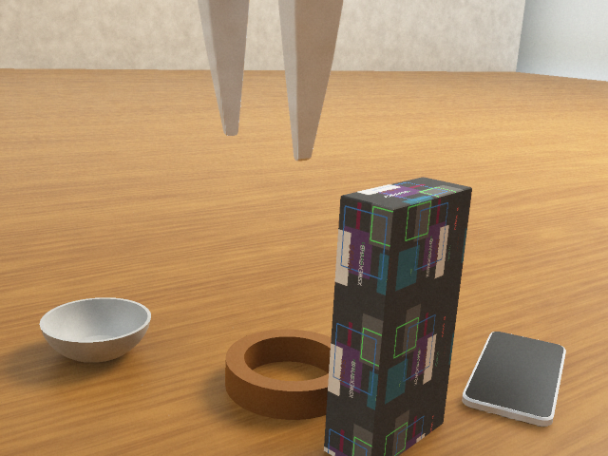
Question: Pixel (388, 245) is how far from the camera? Tell me briefly.
Answer: The camera sees pixel (388, 245) at a depth of 39.4 cm.

Question: Give me the direct distance from the phone seen at (517, 379) to the box seen at (394, 314). Use a full sentence.
Answer: The distance of the phone seen at (517, 379) from the box seen at (394, 314) is about 20.2 cm.

Question: Which is the more faraway one, the bowl seen at (95, 326) or the box seen at (394, 314)? Use a full sentence.
Answer: Between the box seen at (394, 314) and the bowl seen at (95, 326), the one that lies farther from the camera is the bowl.

Question: In this picture, how far from the camera is pixel (330, 95)? Tell me briefly.
Answer: The z-distance from the camera to pixel (330, 95) is 292.5 cm.

Question: is pixel (424, 398) more distant from the lens than pixel (536, 389)
Answer: no

Question: Checking: how far is the phone seen at (517, 379) from my camera right now? Use a full sentence.
Answer: The phone seen at (517, 379) appears at a camera distance of 56.0 cm.

